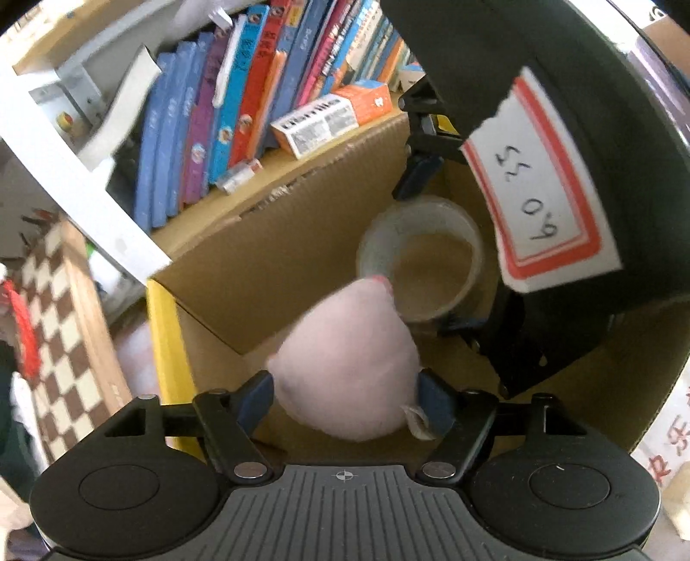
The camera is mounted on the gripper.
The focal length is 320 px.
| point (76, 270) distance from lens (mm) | 253 |
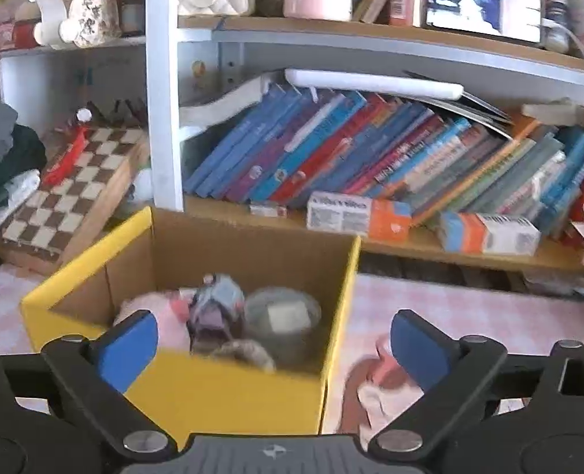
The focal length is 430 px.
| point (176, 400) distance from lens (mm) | 276 |
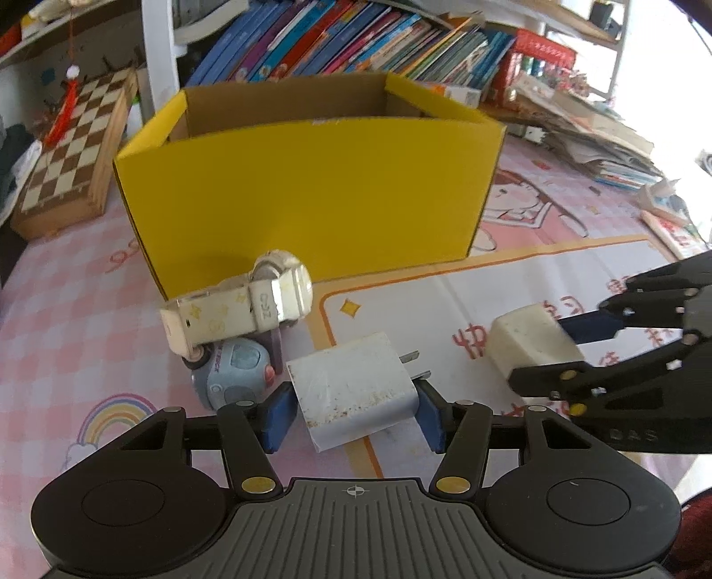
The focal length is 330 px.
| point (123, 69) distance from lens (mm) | 320 |
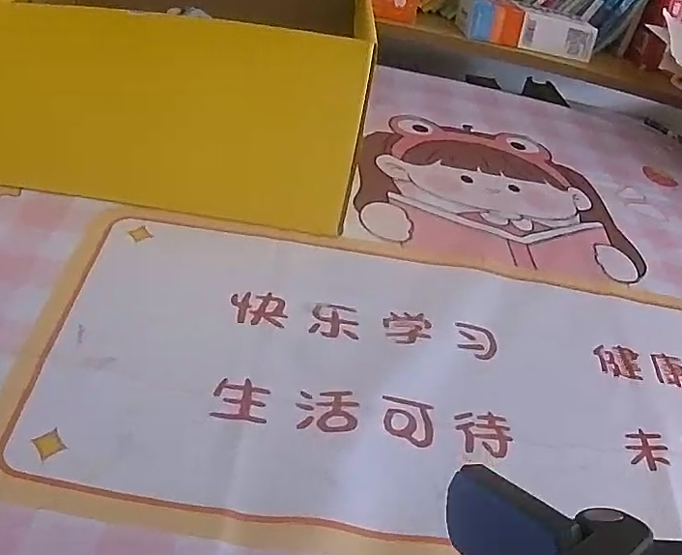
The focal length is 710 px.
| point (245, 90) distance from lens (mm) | 364 |
